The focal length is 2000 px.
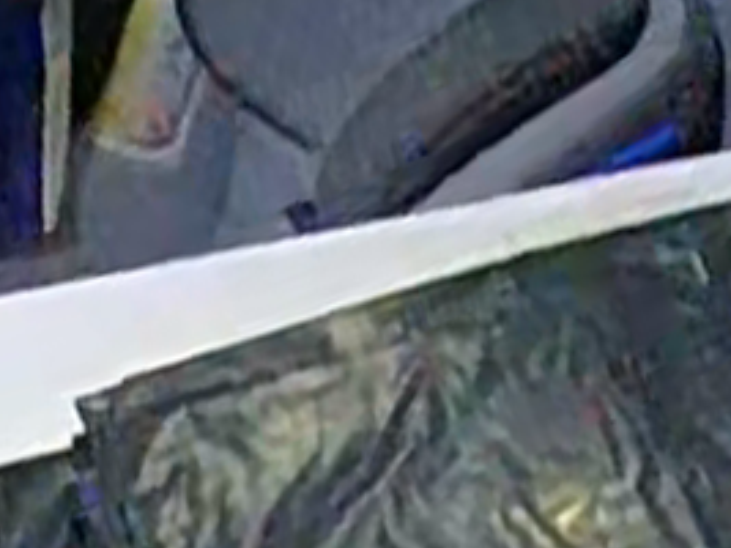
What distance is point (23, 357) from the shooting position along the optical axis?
634 millimetres

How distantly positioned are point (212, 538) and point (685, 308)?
147mm

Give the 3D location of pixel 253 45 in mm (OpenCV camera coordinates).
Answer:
(-78, -160, 1412)

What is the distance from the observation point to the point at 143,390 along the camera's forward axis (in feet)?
1.750

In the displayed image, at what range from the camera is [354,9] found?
140.2 cm

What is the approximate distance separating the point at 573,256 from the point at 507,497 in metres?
0.094

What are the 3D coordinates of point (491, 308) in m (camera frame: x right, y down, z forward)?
(0.034, 0.009, 0.545)

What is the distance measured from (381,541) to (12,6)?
0.952 m

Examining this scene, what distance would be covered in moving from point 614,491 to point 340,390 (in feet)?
0.260

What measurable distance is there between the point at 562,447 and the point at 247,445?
0.266ft

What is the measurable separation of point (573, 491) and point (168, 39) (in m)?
0.949

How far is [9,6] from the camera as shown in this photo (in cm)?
137.5

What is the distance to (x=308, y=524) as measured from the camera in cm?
49.5

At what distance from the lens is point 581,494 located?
19.49 inches

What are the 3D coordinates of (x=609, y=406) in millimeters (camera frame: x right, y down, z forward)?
(64, 35, 520)

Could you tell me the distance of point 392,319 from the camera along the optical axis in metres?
0.545

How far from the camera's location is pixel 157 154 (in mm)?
1456

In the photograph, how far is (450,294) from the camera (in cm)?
54.9
